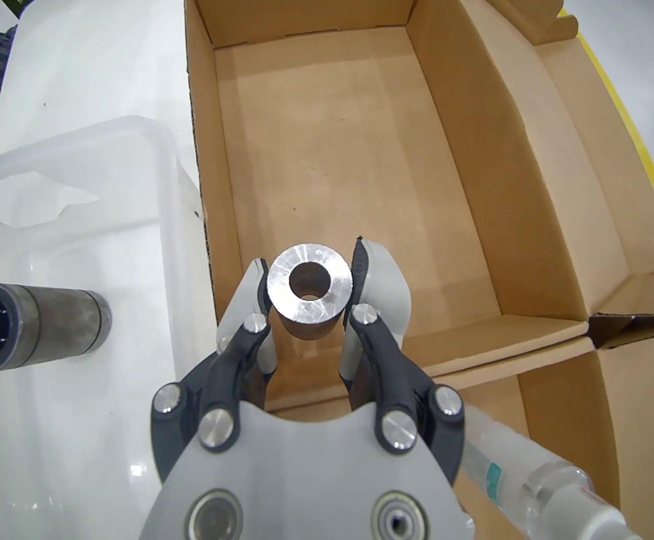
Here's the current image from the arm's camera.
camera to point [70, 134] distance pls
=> 11.4 centimetres
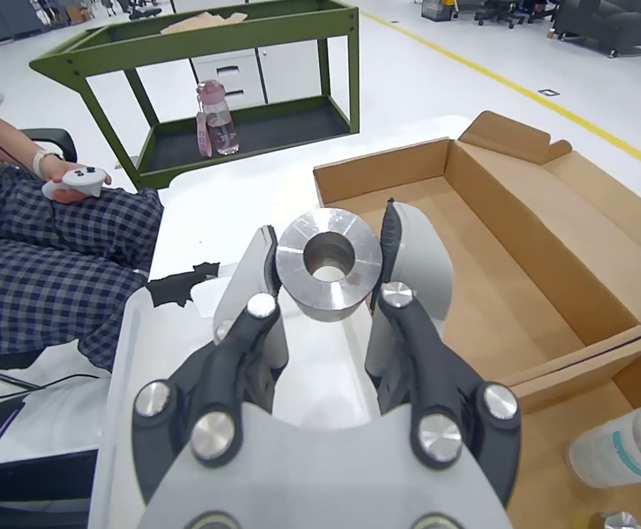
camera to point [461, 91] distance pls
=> 199.9 centimetres
